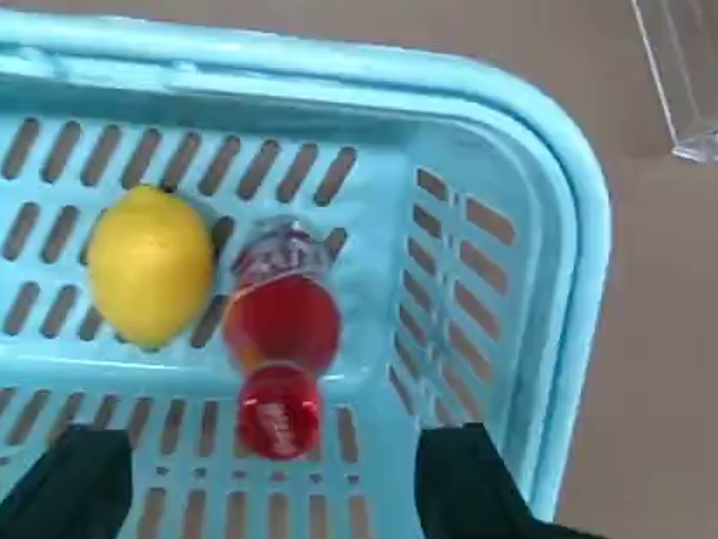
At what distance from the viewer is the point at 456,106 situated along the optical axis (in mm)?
204

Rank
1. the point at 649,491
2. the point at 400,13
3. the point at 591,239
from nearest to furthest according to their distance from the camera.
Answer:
the point at 591,239
the point at 400,13
the point at 649,491

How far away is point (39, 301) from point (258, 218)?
0.452 feet

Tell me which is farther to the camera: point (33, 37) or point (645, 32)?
point (645, 32)

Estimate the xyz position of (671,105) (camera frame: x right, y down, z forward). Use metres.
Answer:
(0.180, -0.095, 0.392)

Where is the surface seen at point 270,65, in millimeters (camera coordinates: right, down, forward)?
(-26, -59, 190)

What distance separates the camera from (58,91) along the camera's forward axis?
347 millimetres

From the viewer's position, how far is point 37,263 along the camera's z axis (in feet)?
1.23

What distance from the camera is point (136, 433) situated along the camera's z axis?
13.92 inches

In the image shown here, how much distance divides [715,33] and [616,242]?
13.0cm

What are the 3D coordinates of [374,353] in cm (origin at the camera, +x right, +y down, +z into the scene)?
(0.9, 5.0, 41.1)

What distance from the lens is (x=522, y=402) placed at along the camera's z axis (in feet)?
0.81

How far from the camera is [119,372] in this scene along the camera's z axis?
1.299 feet

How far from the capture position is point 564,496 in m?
0.47

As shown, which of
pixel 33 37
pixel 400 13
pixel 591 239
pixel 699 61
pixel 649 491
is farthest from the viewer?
pixel 649 491

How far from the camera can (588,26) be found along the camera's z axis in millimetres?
373

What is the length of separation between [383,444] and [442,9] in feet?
0.78

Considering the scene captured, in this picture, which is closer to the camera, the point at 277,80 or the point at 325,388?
the point at 277,80

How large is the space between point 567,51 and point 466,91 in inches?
8.08

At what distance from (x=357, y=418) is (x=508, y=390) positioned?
15.5cm

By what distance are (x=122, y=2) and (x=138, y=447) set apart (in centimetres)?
23.2

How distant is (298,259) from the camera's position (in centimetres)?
32.0
